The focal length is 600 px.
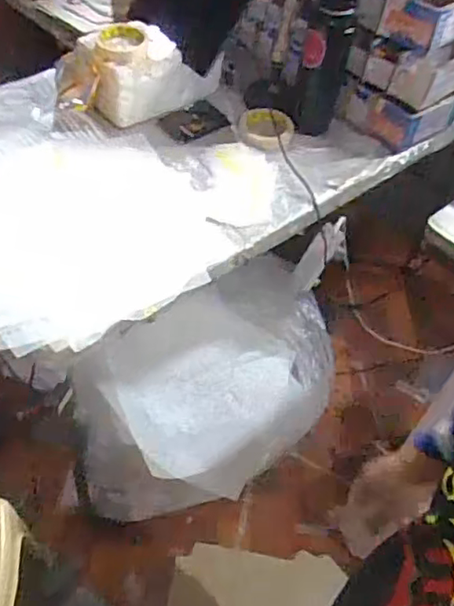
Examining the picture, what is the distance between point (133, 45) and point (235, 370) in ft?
2.040

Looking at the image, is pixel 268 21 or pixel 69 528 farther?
pixel 69 528

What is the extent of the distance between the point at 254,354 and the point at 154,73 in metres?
0.554

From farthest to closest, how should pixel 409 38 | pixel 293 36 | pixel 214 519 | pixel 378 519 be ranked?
pixel 214 519 > pixel 293 36 > pixel 409 38 > pixel 378 519

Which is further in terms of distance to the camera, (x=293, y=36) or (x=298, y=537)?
(x=298, y=537)

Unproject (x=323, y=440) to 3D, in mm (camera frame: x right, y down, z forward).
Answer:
(251, 360, 1598)

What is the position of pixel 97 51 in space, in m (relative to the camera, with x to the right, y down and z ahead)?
(-0.227, -0.439, 1.027)

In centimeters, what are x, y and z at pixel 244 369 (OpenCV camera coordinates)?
(3.3, 12.8, 115.7)

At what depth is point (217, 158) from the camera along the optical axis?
3.453ft

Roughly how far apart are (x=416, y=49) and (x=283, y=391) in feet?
2.116

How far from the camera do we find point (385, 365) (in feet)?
5.754

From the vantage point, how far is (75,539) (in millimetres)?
1341

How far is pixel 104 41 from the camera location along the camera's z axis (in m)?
1.038

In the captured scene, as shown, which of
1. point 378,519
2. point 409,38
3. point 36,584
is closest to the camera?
point 378,519

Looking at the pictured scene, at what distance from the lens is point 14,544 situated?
98.2 cm

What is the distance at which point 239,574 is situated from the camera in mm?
1370

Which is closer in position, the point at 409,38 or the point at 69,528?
the point at 409,38

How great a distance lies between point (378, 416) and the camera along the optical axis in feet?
5.473

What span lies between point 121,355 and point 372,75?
2.208ft

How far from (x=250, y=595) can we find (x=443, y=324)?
913mm

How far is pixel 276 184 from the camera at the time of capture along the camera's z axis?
3.399 ft

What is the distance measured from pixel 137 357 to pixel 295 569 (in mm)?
653

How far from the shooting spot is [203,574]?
4.479 feet
